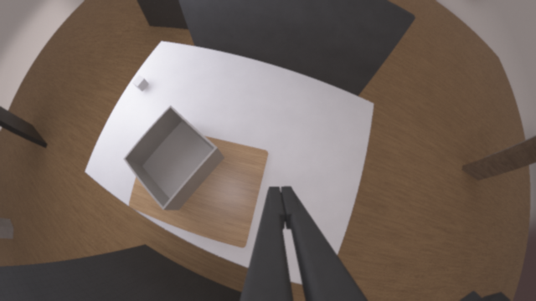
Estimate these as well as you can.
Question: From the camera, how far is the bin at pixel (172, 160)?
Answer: Roughly 43.6 centimetres.

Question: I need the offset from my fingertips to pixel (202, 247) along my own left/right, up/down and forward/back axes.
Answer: That's 15.4 centimetres to the left, 22.1 centimetres down and 21.6 centimetres forward.

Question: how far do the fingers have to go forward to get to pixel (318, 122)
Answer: 35.0 centimetres forward.

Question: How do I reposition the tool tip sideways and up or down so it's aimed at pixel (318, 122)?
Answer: Needs 12.1 centimetres to the right and 4.7 centimetres up to point at pixel (318, 122).

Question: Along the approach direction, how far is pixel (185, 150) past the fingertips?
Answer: 30.5 centimetres.

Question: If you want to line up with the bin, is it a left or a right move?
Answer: left

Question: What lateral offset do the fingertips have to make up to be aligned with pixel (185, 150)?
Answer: About 20.3 centimetres to the left.

